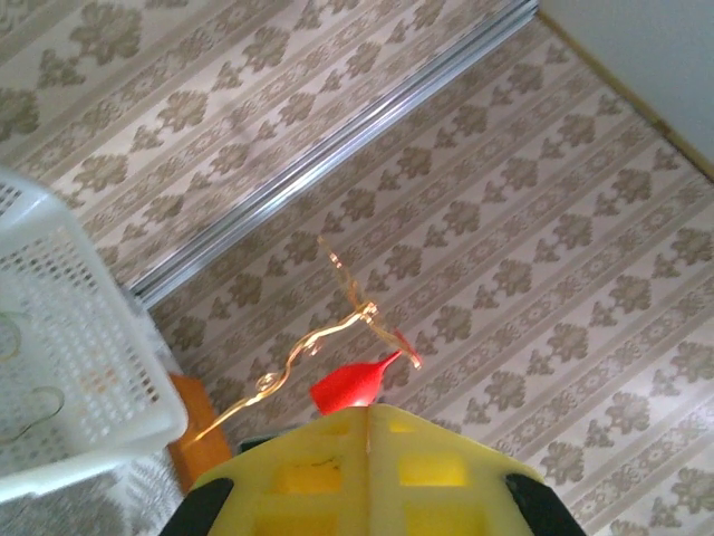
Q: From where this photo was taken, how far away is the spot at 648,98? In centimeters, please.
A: Looks like 78.1 centimeters.
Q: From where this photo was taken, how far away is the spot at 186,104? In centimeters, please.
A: Looks like 56.0 centimeters.
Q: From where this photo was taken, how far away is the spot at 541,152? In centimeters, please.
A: Looks like 80.1 centimeters.
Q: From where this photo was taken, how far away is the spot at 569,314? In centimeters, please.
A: Looks like 74.1 centimeters.
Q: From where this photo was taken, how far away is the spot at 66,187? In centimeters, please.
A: Looks like 54.7 centimeters.
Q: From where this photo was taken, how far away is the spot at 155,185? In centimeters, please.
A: Looks like 64.8 centimeters.
